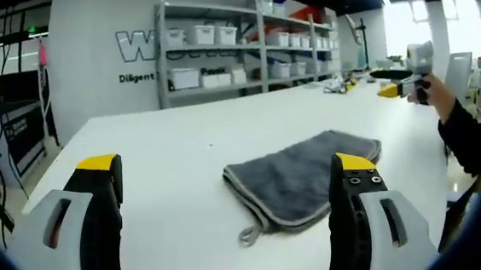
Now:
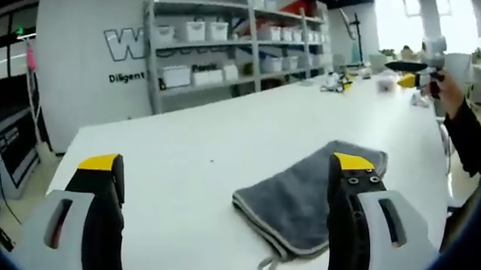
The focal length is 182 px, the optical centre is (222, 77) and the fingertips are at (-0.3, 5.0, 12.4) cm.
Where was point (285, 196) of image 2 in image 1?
[275, 173]
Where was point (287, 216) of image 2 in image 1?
[275, 189]
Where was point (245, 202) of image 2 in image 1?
[234, 175]
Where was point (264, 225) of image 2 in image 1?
[250, 195]
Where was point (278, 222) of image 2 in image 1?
[264, 194]
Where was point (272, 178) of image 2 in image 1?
[264, 157]
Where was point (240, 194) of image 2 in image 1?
[231, 168]
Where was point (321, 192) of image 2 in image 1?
[310, 171]
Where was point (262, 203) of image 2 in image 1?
[251, 177]
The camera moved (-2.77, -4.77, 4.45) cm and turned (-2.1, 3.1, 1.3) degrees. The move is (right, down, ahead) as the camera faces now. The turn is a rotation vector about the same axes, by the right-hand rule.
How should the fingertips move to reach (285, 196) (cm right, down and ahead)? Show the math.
In image 1: (275, 173)
Lens distortion: too large to triangulate
Depth by eye ≈ 25.1 cm
Right of the camera ≈ 10.8 cm
Down from the camera ≈ 20.6 cm
Offset = (right, down, depth) − fingertips = (10.8, 20.6, 25.1) − (-0.3, 5.0, 12.4) = (11.1, 15.6, 12.7) cm
Between the fingers? no
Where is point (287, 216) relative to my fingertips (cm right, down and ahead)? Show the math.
In image 1: (275, 189)
Lens distortion: too large to triangulate
Depth by eye ≈ 20.3 cm
Right of the camera ≈ 9.9 cm
Down from the camera ≈ 21.3 cm
Offset = (right, down, depth) − fingertips = (9.9, 21.3, 20.3) − (-0.3, 5.0, 12.4) = (10.2, 16.3, 7.9) cm
Between the fingers? no
